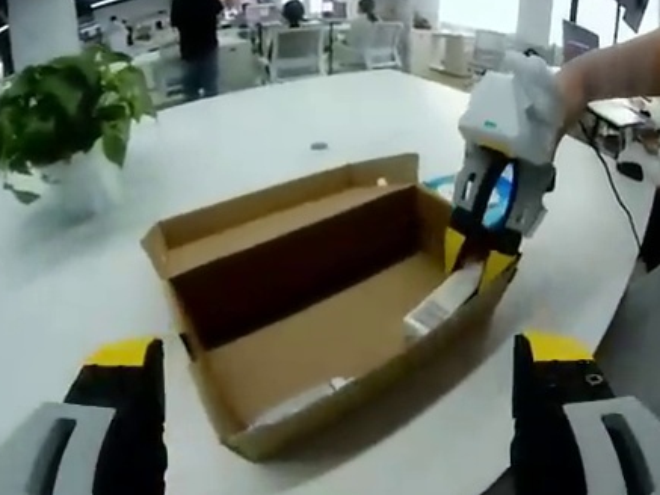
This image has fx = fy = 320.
camera range to pixel [192, 387]: 26.8 cm
camera-to-pixel [459, 455] distance: 21.4 cm
depth to pixel [502, 234]: 24.5 cm
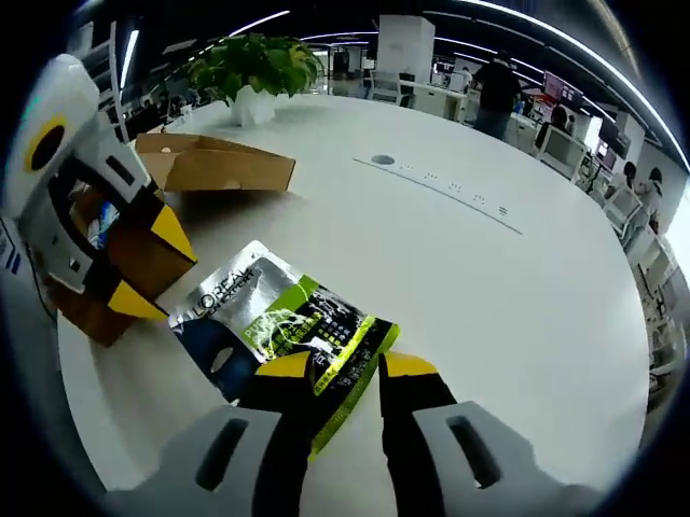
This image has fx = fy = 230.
camera range to pixel [334, 87]: 437.3 cm
camera-to-pixel [347, 390] distance: 12.9 cm
depth to pixel [302, 206]: 26.2 cm
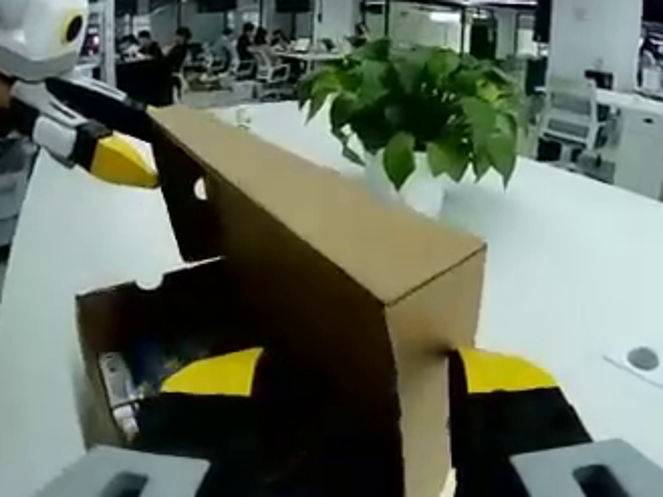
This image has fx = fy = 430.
camera range to pixel [55, 89]: 26.9 cm
camera-to-pixel [83, 284] distance: 50.6 cm
depth to pixel [565, 361]: 39.1 cm
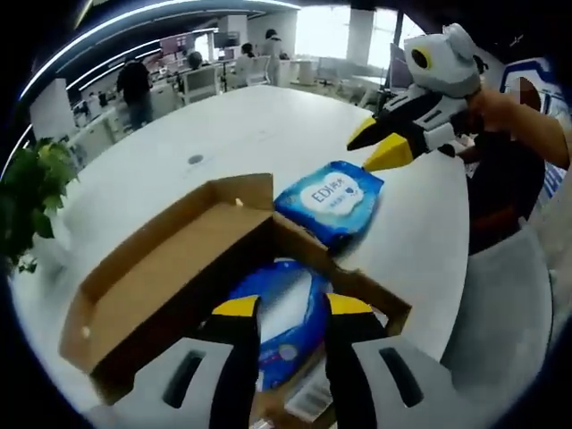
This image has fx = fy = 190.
camera range to pixel [315, 269]: 17.5 cm
camera-to-pixel [351, 173] distance: 31.3 cm
depth to pixel [453, 248]: 25.0 cm
